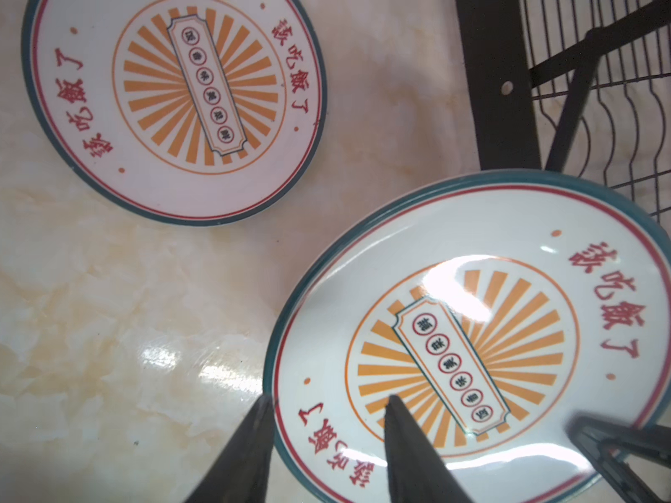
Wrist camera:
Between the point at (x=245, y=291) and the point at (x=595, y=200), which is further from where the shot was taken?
point at (x=245, y=291)

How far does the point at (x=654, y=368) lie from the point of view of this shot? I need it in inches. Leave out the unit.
5.7

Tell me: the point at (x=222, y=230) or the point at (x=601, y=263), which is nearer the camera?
point at (x=601, y=263)

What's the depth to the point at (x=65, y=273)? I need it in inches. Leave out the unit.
7.1

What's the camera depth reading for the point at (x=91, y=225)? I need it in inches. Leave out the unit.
7.2

